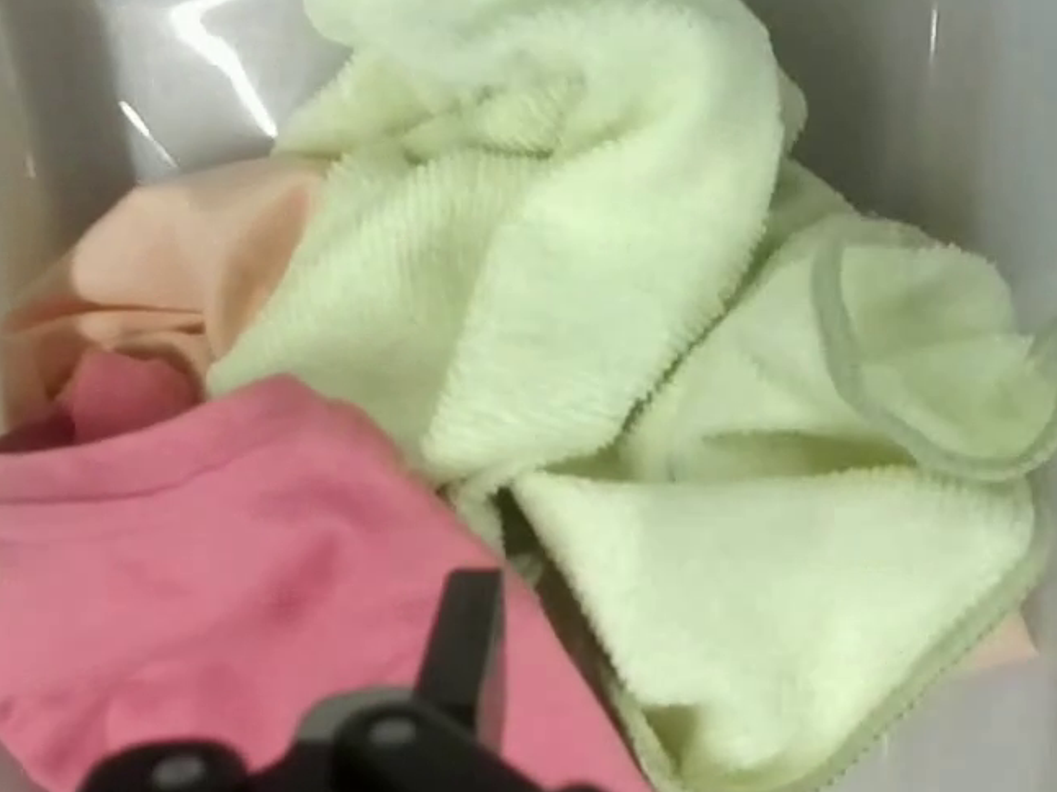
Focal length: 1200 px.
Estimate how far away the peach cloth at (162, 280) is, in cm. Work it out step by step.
True span: about 4.3 cm
Edge pixels: (138, 189), (187, 372)
Span in pixels = sqrt((187 - 138)^2 + (372 - 189)^2) = 189 px
Distance from the camera = focal length * true span / span in pixels = 1200 * 4.3 / 189 = 27.3 cm
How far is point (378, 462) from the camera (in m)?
0.210
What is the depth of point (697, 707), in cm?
22.5
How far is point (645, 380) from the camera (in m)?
0.215
